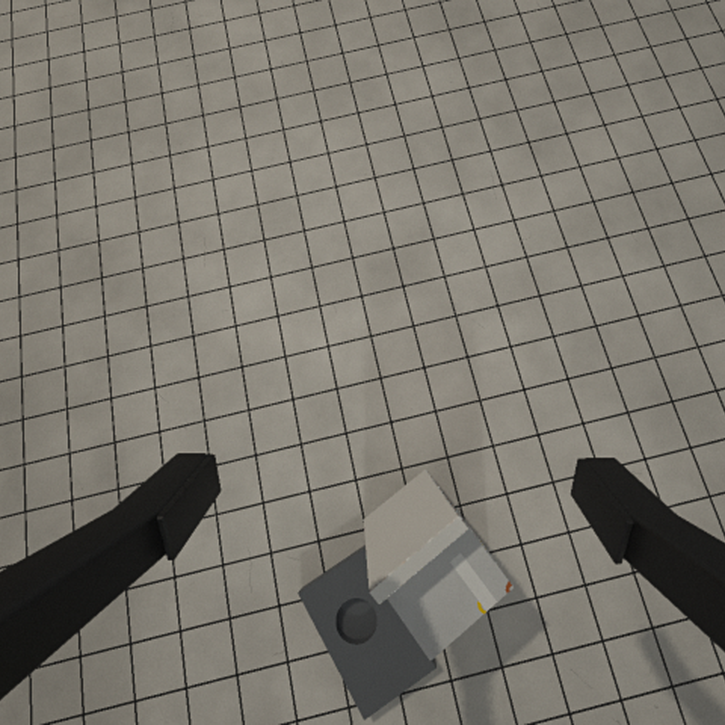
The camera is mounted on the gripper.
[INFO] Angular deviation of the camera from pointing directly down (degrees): 14°
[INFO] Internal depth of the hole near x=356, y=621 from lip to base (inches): 0.2 inches
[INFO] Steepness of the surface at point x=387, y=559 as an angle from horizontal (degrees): 75°
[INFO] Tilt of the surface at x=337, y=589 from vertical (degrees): 90°
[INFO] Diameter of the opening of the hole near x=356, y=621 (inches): 0.9 inches
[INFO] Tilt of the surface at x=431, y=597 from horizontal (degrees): 0°
